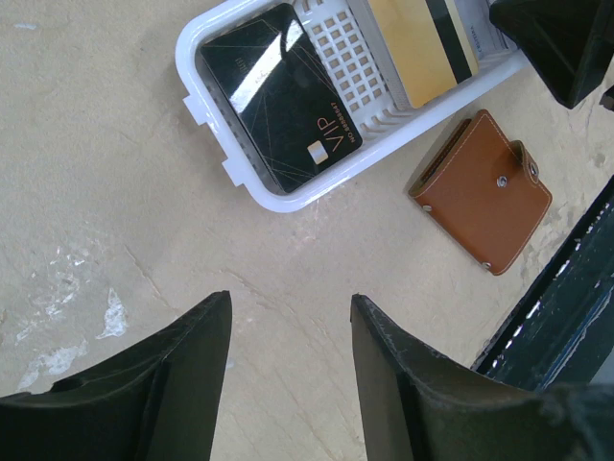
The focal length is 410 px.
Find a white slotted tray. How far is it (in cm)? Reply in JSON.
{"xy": [388, 125], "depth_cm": 25.8}
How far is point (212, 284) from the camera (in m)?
0.257
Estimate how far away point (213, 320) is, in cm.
11.7
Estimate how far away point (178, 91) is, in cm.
23.2
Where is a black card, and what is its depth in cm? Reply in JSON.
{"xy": [264, 62], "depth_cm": 21.2}
